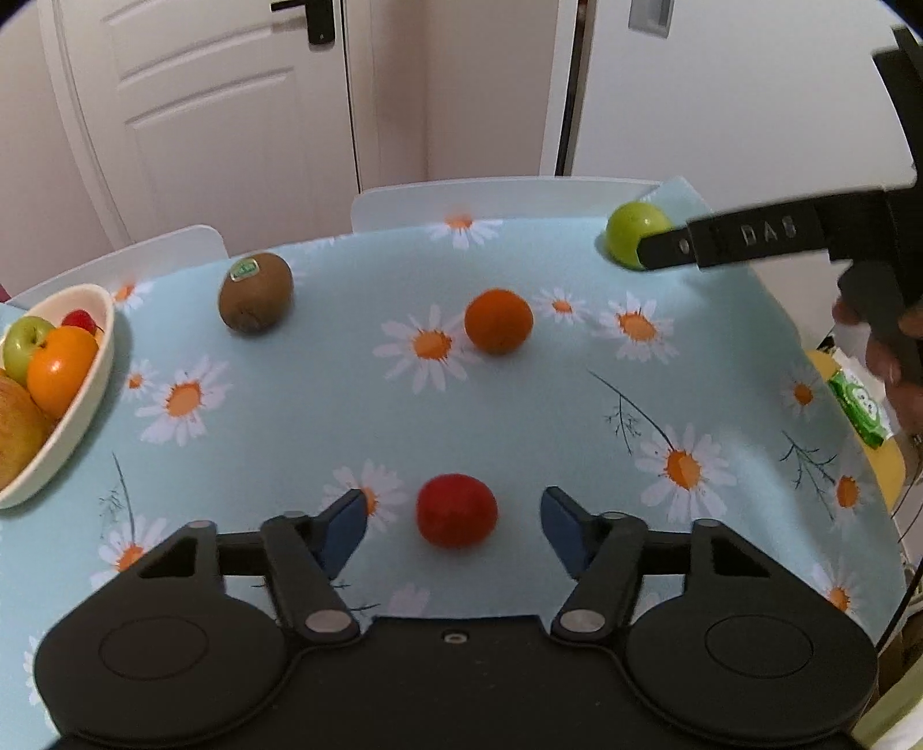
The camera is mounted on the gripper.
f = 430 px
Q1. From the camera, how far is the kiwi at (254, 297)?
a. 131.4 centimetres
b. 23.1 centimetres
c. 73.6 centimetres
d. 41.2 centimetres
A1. b.

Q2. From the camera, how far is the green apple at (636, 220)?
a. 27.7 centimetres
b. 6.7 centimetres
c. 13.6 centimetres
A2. a.

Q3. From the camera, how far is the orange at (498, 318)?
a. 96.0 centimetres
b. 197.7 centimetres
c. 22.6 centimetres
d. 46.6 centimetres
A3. c.

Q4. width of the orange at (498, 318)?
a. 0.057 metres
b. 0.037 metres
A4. b.

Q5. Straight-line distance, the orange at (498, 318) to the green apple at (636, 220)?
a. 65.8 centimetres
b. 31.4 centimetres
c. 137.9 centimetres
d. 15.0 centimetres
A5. d.

